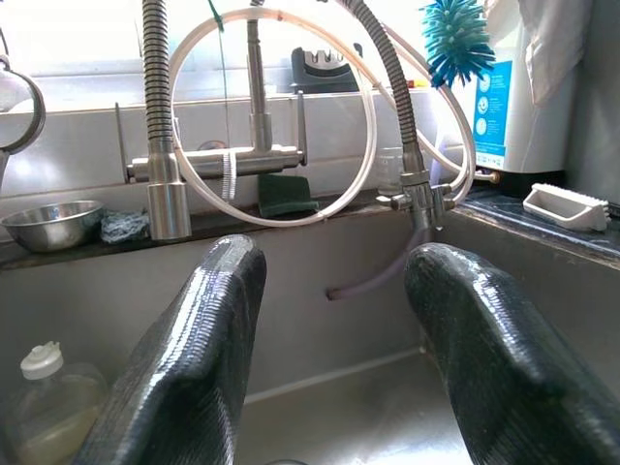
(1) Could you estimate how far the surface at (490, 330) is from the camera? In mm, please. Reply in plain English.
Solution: The distance from the camera to the surface at (490, 330) is 64 millimetres.
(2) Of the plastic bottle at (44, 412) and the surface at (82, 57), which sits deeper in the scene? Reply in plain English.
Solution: As for the plastic bottle at (44, 412) and the surface at (82, 57), the farther away is the surface at (82, 57).
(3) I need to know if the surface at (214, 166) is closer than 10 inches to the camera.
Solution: no
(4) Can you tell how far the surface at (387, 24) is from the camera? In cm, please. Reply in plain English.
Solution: The surface at (387, 24) lies at roughly 33.4 centimetres from the camera.
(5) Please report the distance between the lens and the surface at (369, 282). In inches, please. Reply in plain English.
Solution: The surface at (369, 282) appears at a camera distance of 19.5 inches.
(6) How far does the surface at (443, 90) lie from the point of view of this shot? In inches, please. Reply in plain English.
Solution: The range from the camera to the surface at (443, 90) is 14.4 inches.
